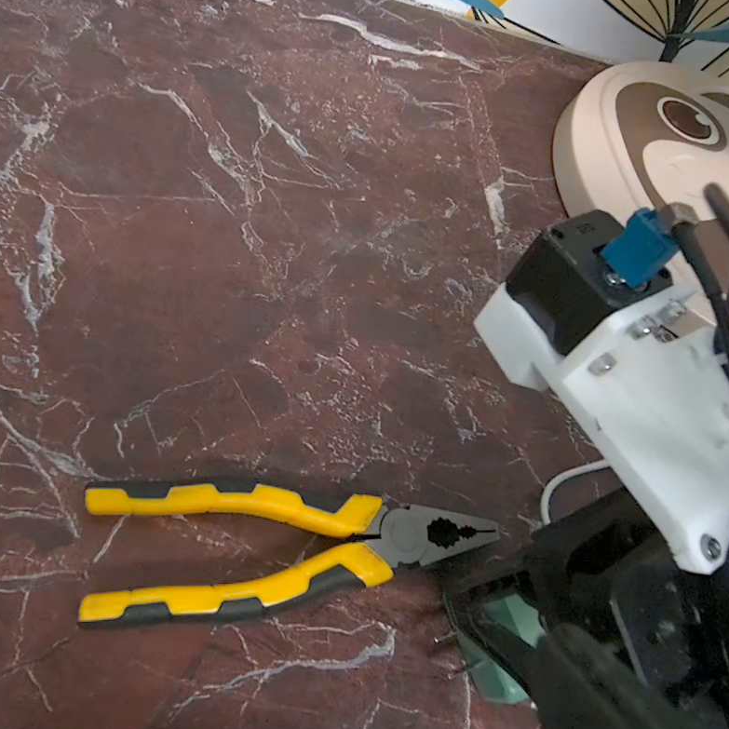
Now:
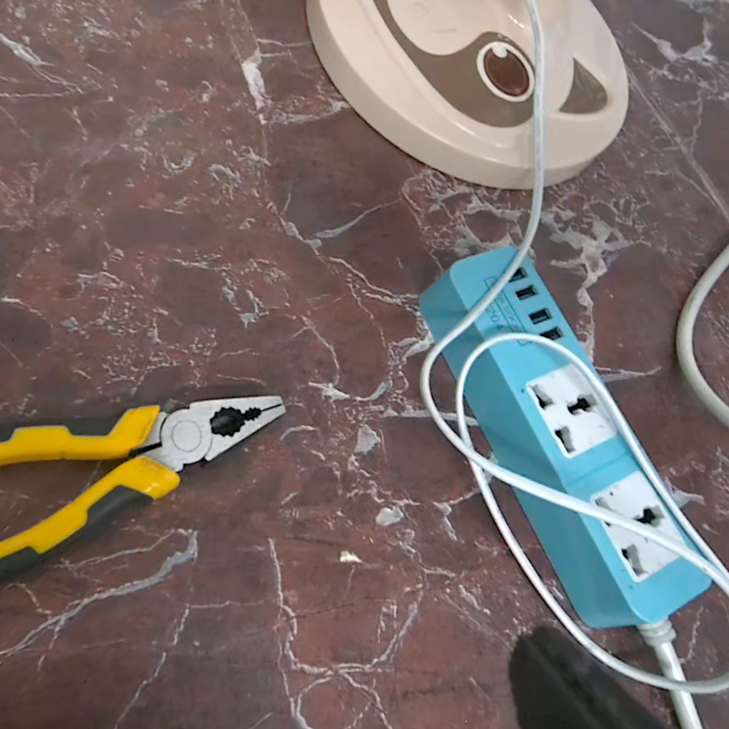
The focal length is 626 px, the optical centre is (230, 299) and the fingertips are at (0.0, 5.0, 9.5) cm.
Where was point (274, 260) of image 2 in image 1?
[496, 383]
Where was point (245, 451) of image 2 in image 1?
[451, 565]
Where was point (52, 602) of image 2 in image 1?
[260, 655]
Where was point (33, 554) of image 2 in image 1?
[258, 605]
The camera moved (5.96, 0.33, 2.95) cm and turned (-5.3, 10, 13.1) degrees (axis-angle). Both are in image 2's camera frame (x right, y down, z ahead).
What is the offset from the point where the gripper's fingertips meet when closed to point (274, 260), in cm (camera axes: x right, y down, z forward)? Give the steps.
Same point in image 1: (496, 383)
Lens distortion: small
Without the rotation = (496, 383) rotated by (5.3, -10, -13.1) degrees = (380, 275)
Parallax in x = 380 - 274 = 106 px
Pixels from centre = 380 - 230 = 150 px
Depth = (focal length · move right - pixels from centre · move ahead) / parallax = (626 · 5.96 - 150 · 2.95) / 106 = (3730.96 - 442.5) / 106 = 3288.46 / 106 = 31.0 cm
Right of the camera ≈ 2.1 cm
Down from the camera ≈ -1.8 cm
Offset = (right, down, depth) - fingertips = (2.1, -1.8, 31.0) - (0.0, 5.0, 9.5) = (2.1, -6.8, 21.5) cm
Would the fingertips close on that exact spot? no
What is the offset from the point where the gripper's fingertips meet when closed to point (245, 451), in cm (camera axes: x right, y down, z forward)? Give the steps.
Same point in image 1: (451, 565)
Lens distortion: small
Without the rotation = (451, 565) rotated by (5.3, -10, -13.1) degrees = (373, 448)
Parallax in x = 373 - 245 = 128 px
Pixels from centre = 373 - 230 = 143 px
Depth = (focal length · move right - pixels from centre · move ahead) / parallax = (626 · 5.96 - 143 · 2.95) / 128 = (3730.96 - 421.85) / 128 = 3309.11 / 128 = 25.9 cm
Right of the camera ≈ 0.6 cm
Down from the camera ≈ 5.9 cm
Offset = (right, down, depth) - fingertips = (0.6, 5.9, 25.9) - (0.0, 5.0, 9.5) = (0.6, 0.9, 16.4) cm
Would the fingertips close on that exact spot? no
